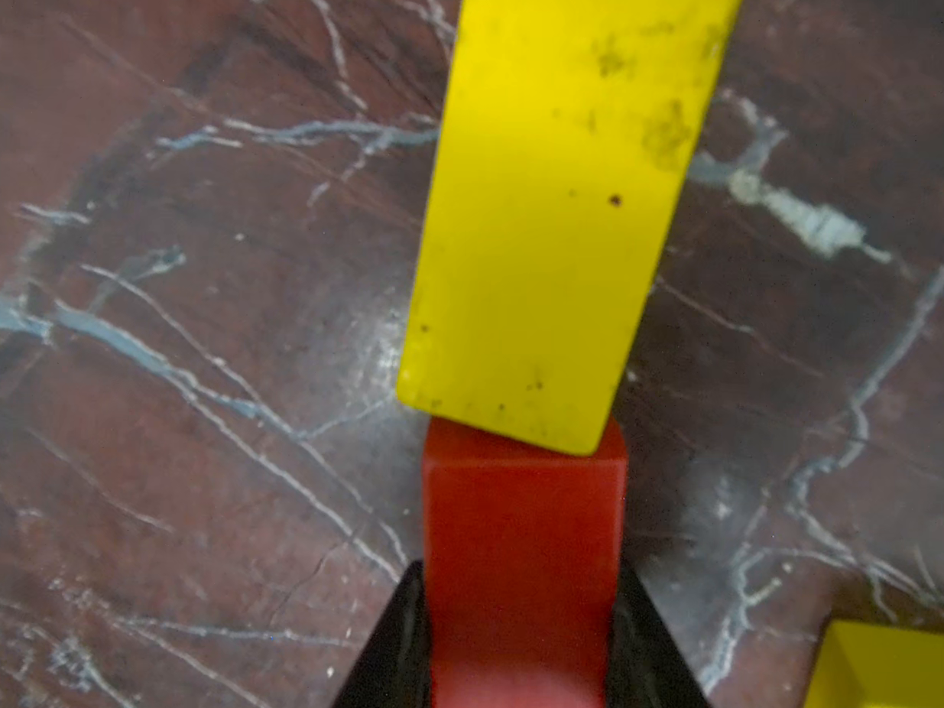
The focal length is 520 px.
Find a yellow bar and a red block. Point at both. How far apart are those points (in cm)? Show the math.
Yellow bar: pixel (579, 144), depth: about 6.0 cm
Red block: pixel (524, 532), depth: about 7.5 cm
Difference in the image plane: about 4.9 cm
Depth difference = 7.5 - 6.0 = 1.5 cm
Straight-line distance = sqrt(difference in the image plane^2 + depth difference^2) = sqrt(4.9^2 + 1.5^2) = 5.1 cm
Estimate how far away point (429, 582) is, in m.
0.078
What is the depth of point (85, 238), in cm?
8.7
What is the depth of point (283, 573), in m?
0.105
